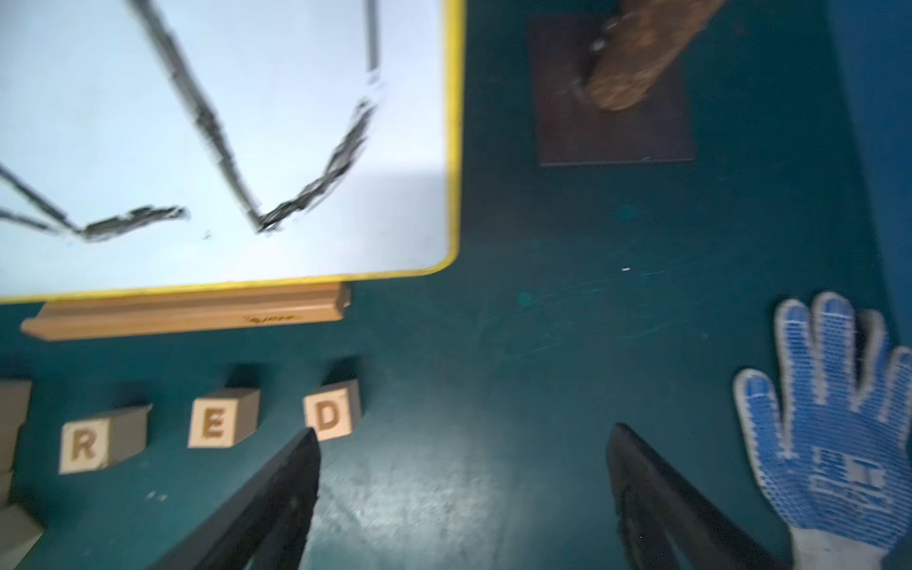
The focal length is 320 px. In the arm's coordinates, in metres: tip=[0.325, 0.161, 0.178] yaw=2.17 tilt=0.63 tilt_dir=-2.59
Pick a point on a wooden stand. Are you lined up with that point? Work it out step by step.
Wooden stand: at (292, 303)
Going straight down, the gripper lands at: (447, 378)
Offset right in the image ≈ -0.104 m
Offset up in the image ≈ 0.052 m
Image right, in the arm's axes = (cos(yaw), sin(yaw)) = (cos(2.17), sin(2.17)) = (-0.564, 0.826)
Image up, in the arm's axes = (-sin(yaw), cos(yaw)) = (-0.826, -0.564)
Move = offset right × image right + offset up × image up = -0.104 × (-0.564, 0.826) + 0.052 × (-0.826, -0.564) = (0.016, -0.115) m
Target = tip + move = (0.325, 0.161) + (0.016, -0.115) = (0.341, 0.046) m
Distance to move = √(0.016² + (-0.115)²) = 0.116 m
Lined up (within 0.02 m)? 0.116 ≥ 0.02, so no
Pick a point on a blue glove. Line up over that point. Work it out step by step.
Blue glove: at (828, 458)
Going straight down, the gripper lands at: (447, 378)
Offset right in the image ≈ 0.318 m
Offset up in the image ≈ -0.060 m
Image right, in the arm's axes = (cos(yaw), sin(yaw)) = (cos(2.17), sin(2.17)) = (-0.564, 0.826)
Image up, in the arm's axes = (-sin(yaw), cos(yaw)) = (-0.826, -0.564)
Move = offset right × image right + offset up × image up = 0.318 × (-0.564, 0.826) + (-0.060) × (-0.826, -0.564) = (-0.130, 0.297) m
Target = tip + move = (0.325, 0.161) + (-0.130, 0.297) = (0.195, 0.458) m
Distance to move = √((-0.130)² + 0.297²) = 0.324 m
Lined up before moving (within 0.02 m)? 0.324 ≥ 0.02, so no
